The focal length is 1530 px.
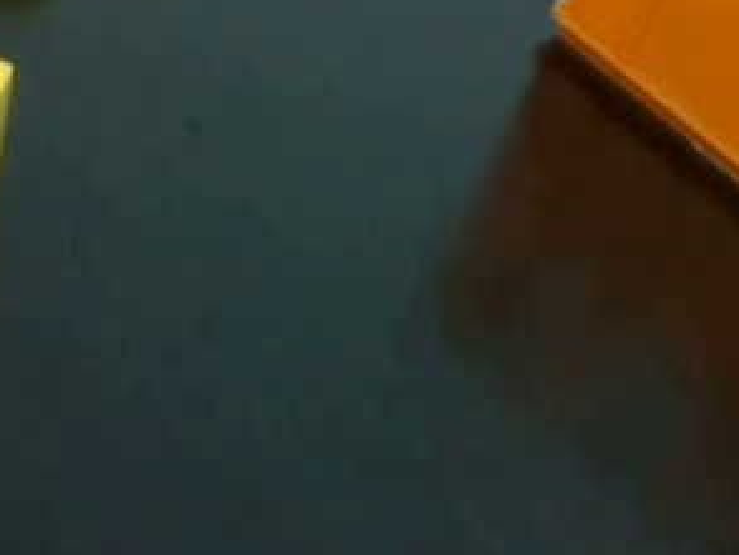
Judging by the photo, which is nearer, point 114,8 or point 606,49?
point 114,8

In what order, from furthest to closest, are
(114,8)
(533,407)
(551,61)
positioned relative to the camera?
(551,61), (114,8), (533,407)

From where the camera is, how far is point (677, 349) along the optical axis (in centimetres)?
43.1

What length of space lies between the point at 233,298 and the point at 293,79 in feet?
0.32

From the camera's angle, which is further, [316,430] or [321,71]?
[321,71]

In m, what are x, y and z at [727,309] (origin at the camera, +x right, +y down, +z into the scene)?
(0.107, 0.009, 0.453)

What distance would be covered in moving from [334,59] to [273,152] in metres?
0.06

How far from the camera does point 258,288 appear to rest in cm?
39.2

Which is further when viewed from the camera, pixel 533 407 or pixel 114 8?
pixel 114 8

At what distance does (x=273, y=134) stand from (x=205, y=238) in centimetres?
5.2

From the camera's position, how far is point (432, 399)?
0.39 meters

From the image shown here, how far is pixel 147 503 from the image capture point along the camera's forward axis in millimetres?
333

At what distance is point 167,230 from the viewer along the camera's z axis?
398mm

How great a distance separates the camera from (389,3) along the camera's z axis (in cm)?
51.0

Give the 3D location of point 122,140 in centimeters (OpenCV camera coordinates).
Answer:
(-6.6, -3.7, 41.6)

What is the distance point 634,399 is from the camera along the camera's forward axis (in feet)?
1.35

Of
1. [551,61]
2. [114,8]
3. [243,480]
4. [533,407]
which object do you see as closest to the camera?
[243,480]

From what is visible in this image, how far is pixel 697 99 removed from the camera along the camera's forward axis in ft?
1.69

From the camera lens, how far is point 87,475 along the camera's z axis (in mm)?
334

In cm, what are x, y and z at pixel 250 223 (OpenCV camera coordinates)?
(-3.1, -1.4, 40.9)

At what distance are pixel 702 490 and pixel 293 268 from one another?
0.12 metres

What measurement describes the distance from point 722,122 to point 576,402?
151mm

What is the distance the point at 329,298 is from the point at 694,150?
174 mm
